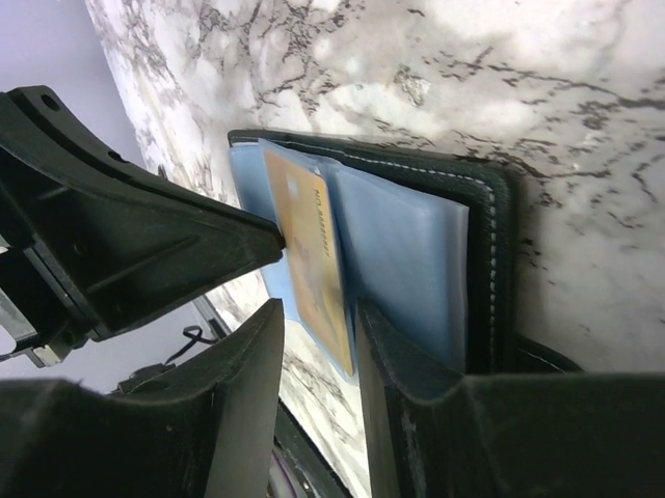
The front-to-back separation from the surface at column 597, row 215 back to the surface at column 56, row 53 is 19.7 in.
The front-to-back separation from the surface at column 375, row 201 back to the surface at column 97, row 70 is 19.2 in.
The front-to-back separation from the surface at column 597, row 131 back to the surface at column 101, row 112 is 21.7 in.
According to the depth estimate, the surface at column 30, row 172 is 5.8 in from the camera.
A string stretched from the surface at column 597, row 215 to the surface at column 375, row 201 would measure 2.1 in.
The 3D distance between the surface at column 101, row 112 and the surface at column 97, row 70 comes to 2.4 in.
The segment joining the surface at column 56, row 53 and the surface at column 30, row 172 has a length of 22.3 in.
